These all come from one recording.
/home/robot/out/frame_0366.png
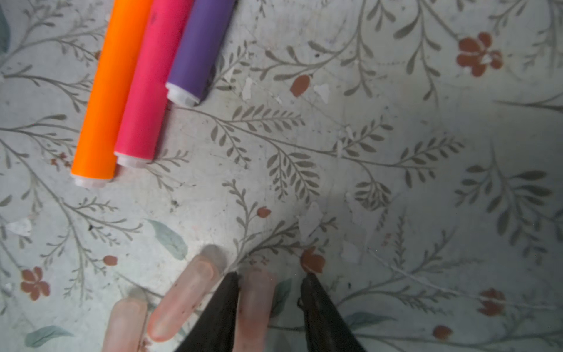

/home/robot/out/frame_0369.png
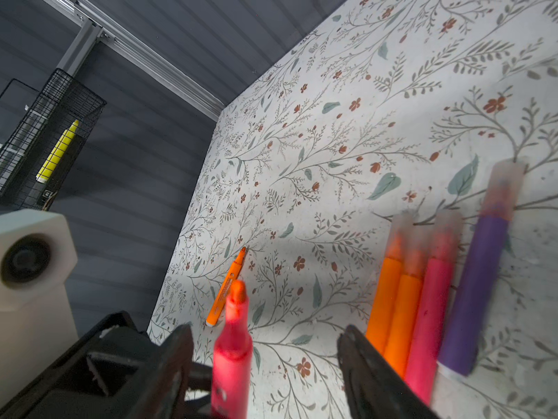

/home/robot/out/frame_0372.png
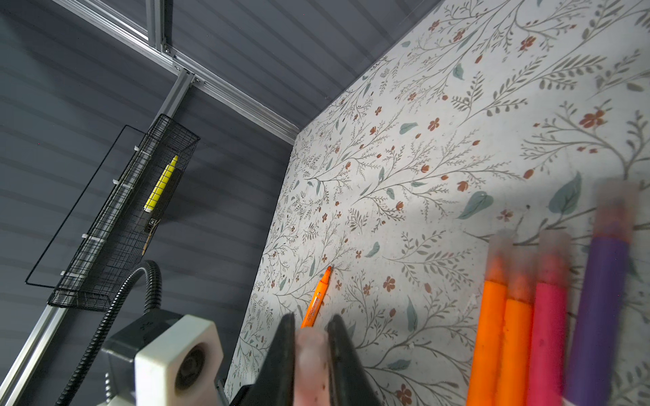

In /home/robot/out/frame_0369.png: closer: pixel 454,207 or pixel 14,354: Pixel 14,354.
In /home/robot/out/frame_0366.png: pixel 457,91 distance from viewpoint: 9.3 cm.
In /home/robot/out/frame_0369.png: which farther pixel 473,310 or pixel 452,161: Pixel 452,161.
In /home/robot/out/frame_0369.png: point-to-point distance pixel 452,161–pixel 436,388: 15.4 cm.
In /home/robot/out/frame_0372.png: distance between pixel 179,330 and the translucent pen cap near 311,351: 8.5 cm.
